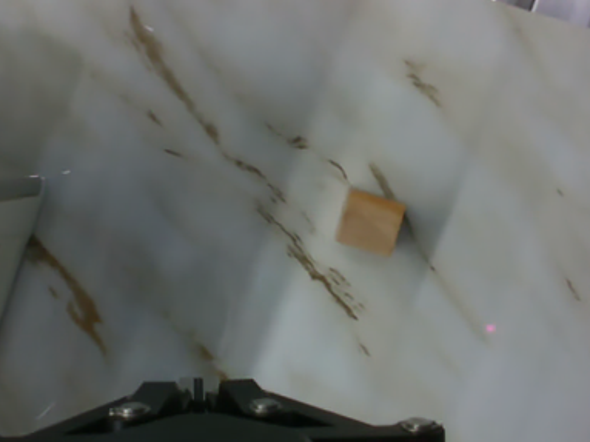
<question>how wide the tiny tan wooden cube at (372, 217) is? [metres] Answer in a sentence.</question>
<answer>Width-wise, the tiny tan wooden cube at (372, 217) comes in at 0.031 metres.</answer>
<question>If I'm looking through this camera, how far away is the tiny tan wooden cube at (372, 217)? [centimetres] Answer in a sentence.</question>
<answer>Relative to the camera, the tiny tan wooden cube at (372, 217) sits at a depth of 38.0 centimetres.</answer>
